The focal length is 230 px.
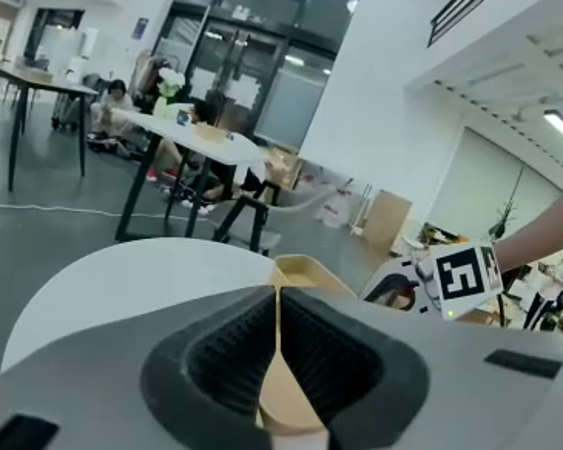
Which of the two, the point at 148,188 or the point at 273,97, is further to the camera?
the point at 273,97

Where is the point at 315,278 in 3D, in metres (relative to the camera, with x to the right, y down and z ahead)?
(0.069, 0.110, 0.485)

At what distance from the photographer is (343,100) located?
10.526 feet

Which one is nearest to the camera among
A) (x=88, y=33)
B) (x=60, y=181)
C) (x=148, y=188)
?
(x=60, y=181)

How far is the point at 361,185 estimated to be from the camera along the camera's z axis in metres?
3.259

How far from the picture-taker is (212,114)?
377.4 cm

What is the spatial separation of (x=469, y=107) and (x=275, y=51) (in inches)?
138.44

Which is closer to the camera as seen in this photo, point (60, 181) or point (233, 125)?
point (60, 181)

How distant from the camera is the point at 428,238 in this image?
11.811 feet

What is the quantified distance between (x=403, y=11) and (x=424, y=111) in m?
1.745

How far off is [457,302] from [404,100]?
12.845 ft

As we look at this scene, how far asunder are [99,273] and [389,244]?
4.153m

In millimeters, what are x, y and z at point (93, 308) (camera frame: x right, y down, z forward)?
(-220, 111, 236)

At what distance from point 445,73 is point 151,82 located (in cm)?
441.2

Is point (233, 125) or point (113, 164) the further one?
point (233, 125)

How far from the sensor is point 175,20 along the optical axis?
3230 mm

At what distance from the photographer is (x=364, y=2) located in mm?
2570

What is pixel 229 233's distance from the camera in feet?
3.464

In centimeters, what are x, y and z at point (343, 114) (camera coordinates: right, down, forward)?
(98.1, -168.1, 328.6)

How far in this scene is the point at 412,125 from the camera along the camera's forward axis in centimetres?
322.2

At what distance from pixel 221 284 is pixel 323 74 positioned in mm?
4074

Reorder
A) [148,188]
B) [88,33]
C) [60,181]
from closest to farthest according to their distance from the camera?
1. [60,181]
2. [148,188]
3. [88,33]

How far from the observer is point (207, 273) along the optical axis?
40.1 centimetres
